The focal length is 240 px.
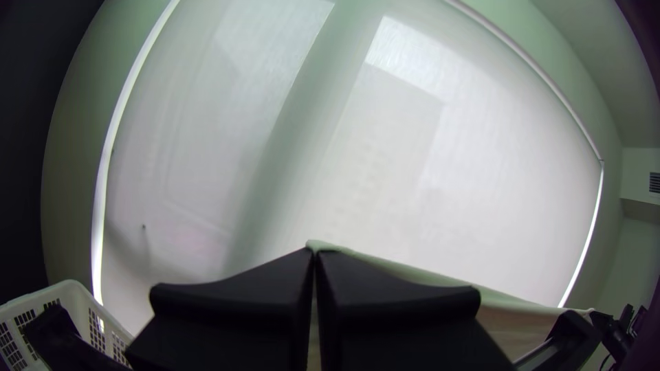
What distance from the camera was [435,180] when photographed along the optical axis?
0.499 meters

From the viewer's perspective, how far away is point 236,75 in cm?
49.1

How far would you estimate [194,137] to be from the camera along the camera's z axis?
0.509 meters

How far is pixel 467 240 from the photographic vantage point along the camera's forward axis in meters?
0.510

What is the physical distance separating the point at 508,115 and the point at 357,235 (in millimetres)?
542

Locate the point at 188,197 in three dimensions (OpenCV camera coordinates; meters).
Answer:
(-0.304, 0.018, 0.523)

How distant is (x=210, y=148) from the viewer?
20.07 inches

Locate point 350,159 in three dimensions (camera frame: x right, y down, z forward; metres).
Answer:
(0.079, -0.065, 0.502)

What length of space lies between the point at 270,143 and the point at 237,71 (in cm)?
19.7

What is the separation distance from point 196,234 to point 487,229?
0.755 metres

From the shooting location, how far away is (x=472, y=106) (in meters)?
0.473

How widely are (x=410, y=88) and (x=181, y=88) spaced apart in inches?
22.15

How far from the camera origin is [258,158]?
20.01 inches

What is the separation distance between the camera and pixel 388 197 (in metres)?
0.508

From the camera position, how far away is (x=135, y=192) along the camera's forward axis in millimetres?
526

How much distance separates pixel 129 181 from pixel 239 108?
39.0 centimetres

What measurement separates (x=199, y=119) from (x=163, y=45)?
0.969ft

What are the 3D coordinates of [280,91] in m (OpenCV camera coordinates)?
(-0.074, -0.219, 0.492)
